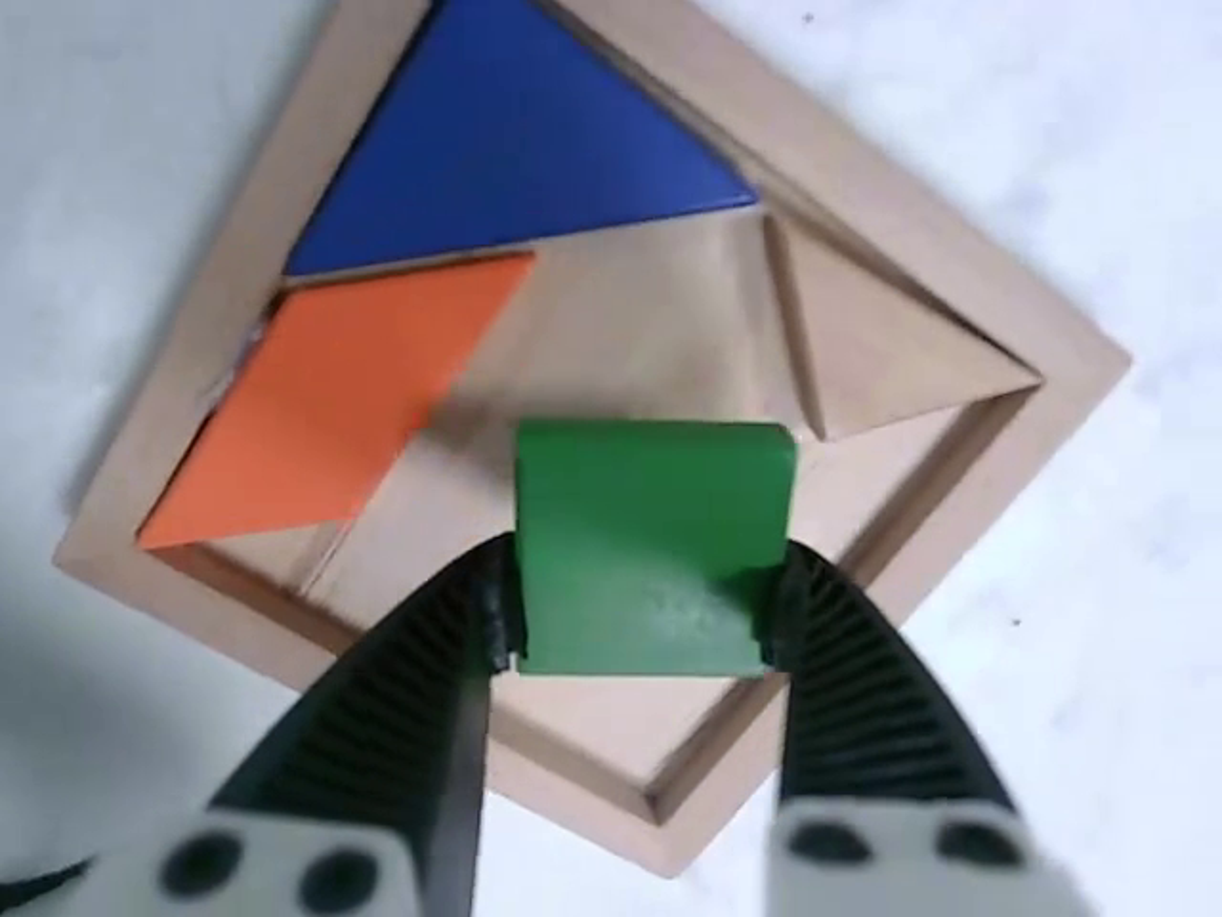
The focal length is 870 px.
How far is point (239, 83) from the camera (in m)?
0.122
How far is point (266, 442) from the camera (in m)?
0.132
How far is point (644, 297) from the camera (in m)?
0.135
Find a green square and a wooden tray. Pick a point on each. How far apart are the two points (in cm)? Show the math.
Green square: at (653, 545), depth ≈ 11.8 cm
Wooden tray: at (1070, 373), depth ≈ 13.5 cm
Gap across the image ≈ 7.0 cm
Depth gap = 13.5 - 11.8 = 1.7 cm
Total distance = √(gap across the image² + depth gap²) = √(7.0² + 1.7²) = 7.2 cm
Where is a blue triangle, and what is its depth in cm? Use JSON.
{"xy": [506, 134], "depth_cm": 11.8}
